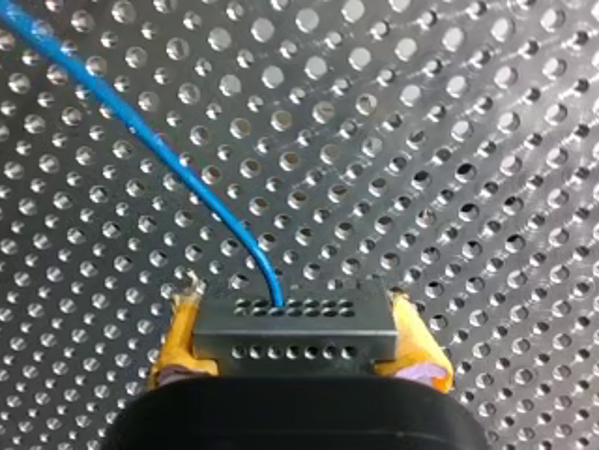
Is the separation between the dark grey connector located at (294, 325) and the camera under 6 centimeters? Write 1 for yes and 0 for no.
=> 0
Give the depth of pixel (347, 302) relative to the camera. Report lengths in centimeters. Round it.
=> 12 centimeters
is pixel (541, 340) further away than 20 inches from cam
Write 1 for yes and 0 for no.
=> 0
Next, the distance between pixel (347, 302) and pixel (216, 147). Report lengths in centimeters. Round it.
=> 17 centimeters
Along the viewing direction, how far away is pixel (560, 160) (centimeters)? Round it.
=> 26 centimeters
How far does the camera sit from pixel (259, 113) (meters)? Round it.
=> 0.27 meters
